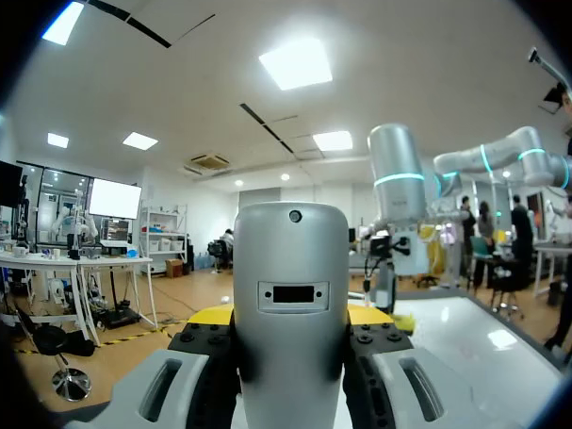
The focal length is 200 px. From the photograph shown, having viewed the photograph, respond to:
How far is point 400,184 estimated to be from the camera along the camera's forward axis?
0.976ft

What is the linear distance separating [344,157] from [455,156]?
3.572m

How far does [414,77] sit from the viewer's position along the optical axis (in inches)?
57.86

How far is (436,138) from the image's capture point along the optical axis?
8.338 feet

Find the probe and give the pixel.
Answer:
(291, 271)

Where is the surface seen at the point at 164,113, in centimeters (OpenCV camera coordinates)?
(-173.5, -143.8, 218.6)

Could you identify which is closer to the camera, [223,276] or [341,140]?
[341,140]

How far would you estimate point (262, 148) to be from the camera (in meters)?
3.606

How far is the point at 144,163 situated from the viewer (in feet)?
12.176

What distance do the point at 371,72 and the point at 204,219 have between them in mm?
5080

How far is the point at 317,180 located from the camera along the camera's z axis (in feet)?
16.839

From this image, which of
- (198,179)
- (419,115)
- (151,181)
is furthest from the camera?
(198,179)

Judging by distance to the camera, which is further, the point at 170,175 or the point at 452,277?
the point at 170,175

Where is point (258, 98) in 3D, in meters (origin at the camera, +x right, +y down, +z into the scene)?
(-0.349, -1.436, 2.160)

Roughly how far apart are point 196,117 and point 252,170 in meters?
2.229

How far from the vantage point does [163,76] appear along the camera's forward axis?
4.950 ft

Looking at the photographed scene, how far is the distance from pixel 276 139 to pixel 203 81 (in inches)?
67.50

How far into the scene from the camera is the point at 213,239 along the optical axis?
17.651 ft
